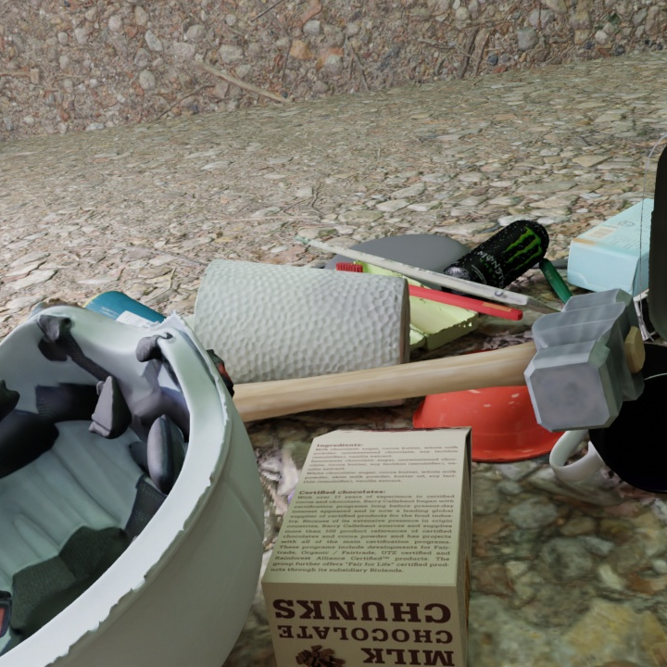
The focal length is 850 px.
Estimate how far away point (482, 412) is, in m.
0.634
